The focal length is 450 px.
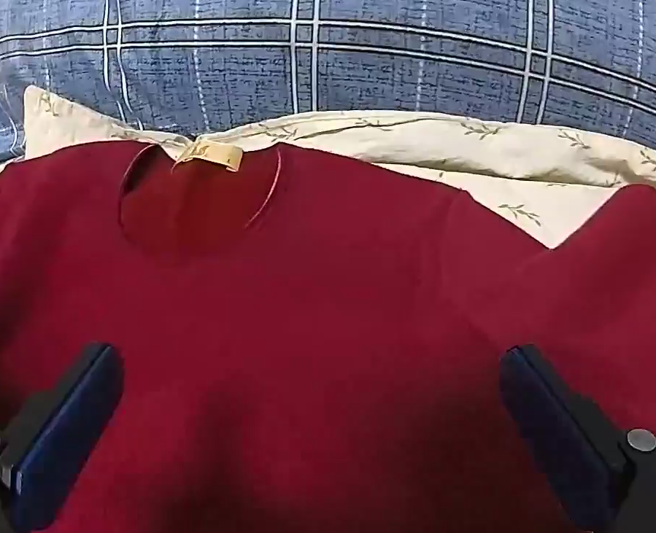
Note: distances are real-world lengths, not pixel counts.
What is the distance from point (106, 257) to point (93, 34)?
202 mm

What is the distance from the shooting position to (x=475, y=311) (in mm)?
179

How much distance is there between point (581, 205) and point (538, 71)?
0.299 ft

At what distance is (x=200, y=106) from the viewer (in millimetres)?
305

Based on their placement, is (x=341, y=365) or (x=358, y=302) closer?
(x=341, y=365)

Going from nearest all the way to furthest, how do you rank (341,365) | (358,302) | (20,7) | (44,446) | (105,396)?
(44,446) → (105,396) → (341,365) → (358,302) → (20,7)

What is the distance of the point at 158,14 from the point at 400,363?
0.283 meters

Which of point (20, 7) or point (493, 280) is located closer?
point (493, 280)

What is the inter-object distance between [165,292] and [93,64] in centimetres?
22.3

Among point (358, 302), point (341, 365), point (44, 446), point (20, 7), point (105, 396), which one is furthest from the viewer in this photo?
point (20, 7)

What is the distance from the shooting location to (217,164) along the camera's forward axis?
26.4cm

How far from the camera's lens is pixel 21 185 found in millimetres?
227

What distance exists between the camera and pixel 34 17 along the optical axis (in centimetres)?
27.7

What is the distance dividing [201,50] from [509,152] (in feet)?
0.730

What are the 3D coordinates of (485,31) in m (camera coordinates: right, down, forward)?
(0.103, -0.147, 0.246)

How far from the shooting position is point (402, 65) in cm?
26.8

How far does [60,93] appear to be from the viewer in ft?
0.999

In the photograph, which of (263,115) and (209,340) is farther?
(263,115)

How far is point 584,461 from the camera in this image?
73 millimetres

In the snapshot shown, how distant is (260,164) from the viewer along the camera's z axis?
26.1 cm

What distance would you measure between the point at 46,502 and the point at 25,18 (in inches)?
15.33

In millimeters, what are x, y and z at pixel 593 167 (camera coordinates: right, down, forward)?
(182, -62, 263)

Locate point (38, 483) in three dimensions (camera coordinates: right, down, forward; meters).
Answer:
(-0.054, 0.044, 0.066)
